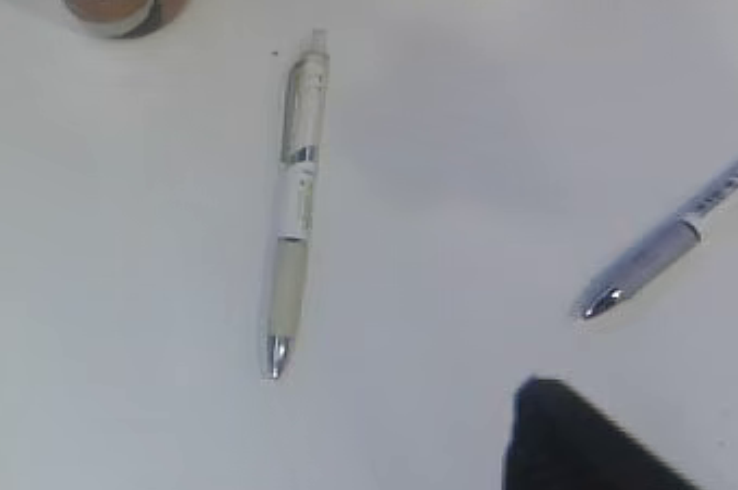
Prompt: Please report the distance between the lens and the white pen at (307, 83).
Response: 0.441 meters

